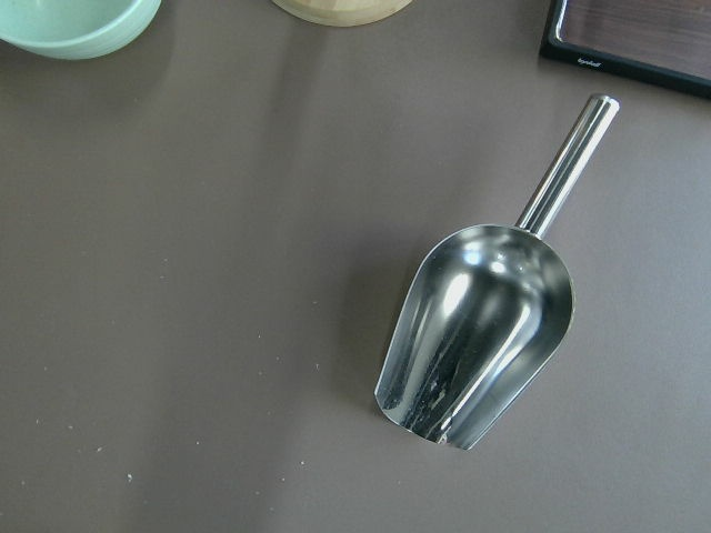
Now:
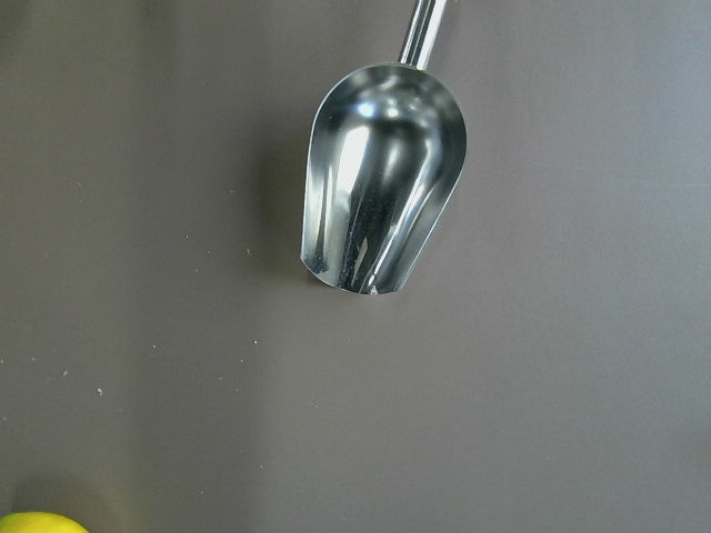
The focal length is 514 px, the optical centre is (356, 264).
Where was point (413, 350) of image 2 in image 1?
[464, 509]
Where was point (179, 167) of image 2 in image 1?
[269, 265]
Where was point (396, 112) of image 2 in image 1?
[502, 268]
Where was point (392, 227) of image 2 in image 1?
[474, 379]
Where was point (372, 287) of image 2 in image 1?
[441, 435]
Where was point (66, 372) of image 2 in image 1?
[99, 448]
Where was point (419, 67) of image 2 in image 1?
[538, 236]
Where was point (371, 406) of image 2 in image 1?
out of view
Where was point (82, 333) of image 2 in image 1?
[128, 411]
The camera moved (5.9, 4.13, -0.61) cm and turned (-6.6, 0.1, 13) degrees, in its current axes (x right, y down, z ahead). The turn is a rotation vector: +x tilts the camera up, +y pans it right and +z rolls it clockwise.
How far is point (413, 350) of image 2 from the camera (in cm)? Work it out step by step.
In image 1: (464, 509)
Lens distortion: small
Without the rotation = (464, 509) rotated by (6.6, -0.1, -13) degrees = (502, 412)
Shift in x = 502 - 413 = 89 px
Pixels from centre = 502 - 356 = 146 px
Depth = (focal length * move right - pixels from centre * move ahead) / shift = (514 * 5.9 - 146 * (-0.61)) / 89 = (3032.6 - (-89.06)) / 89 = 3121.66 / 89 = 35.1 cm
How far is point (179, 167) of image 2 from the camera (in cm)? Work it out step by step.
In image 1: (269, 265)
Lens distortion: small
Without the rotation = (269, 265) rotated by (6.6, -0.1, -13) degrees = (263, 226)
Shift in x = 263 - 179 = 84 px
Pixels from centre = 263 - 356 = -93 px
Depth = (focal length * move right - pixels from centre * move ahead) / shift = (514 * 5.9 - (-93) * (-0.61)) / 84 = (3032.6 - 56.73) / 84 = 2975.87 / 84 = 35.4 cm
